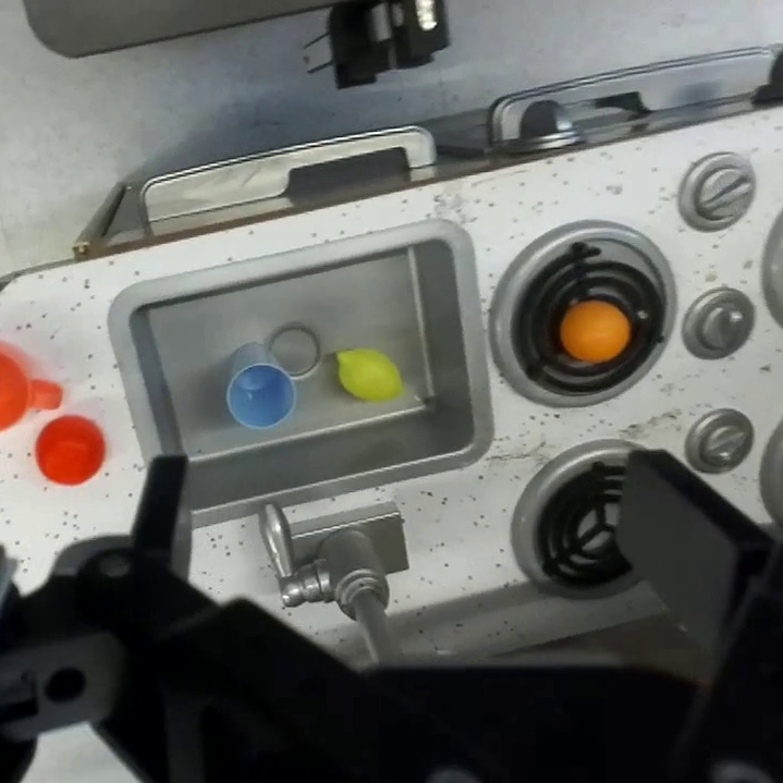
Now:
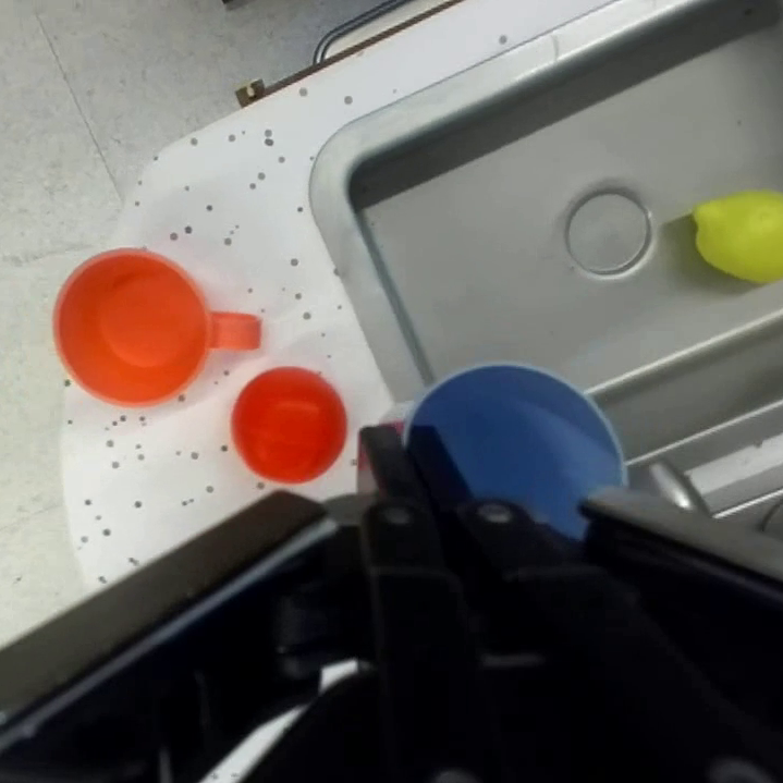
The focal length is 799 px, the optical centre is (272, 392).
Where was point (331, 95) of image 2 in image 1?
[127, 268]
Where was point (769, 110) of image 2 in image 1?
[392, 304]
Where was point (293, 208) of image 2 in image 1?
[95, 326]
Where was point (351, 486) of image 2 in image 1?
[106, 485]
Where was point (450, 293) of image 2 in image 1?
[193, 372]
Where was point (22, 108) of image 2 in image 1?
out of view
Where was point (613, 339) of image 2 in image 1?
[285, 416]
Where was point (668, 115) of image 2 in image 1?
[337, 295]
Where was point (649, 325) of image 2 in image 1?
[307, 412]
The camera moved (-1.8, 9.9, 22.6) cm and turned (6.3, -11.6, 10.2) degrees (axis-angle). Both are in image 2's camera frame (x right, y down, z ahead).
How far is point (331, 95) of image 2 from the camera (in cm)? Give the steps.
Same point in image 1: (127, 268)
Lens distortion: small
With the camera's turn undone = (127, 268) rotated by (-6.3, 11.6, -10.2) degrees = (279, 371)
Disparity in y = 371 - 95 = 276 px
Pixels from centre = 371 - 392 = -21 px
Depth = (focal length * move down - pixels from centre * move ahead) / disparity = (799 * 9.9 - (-21) * 22.6) / 276 = (7910.1 - (-474.6)) / 276 = 8384.7 / 276 = 30.4 cm
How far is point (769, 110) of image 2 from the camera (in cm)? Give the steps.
Same point in image 1: (392, 304)
Lens distortion: small
With the camera's turn undone = (392, 304) rotated by (-6.3, 11.6, -10.2) degrees = (552, 354)
Disparity in y = 354 - 110 = 244 px
Pixels from centre = 354 - 392 = -38 px
Depth = (focal length * move down - pixels from centre * move ahead) / disparity = (799 * 9.9 - (-38) * 22.6) / 244 = (7910.1 - (-858.8)) / 244 = 8768.9 / 244 = 35.9 cm
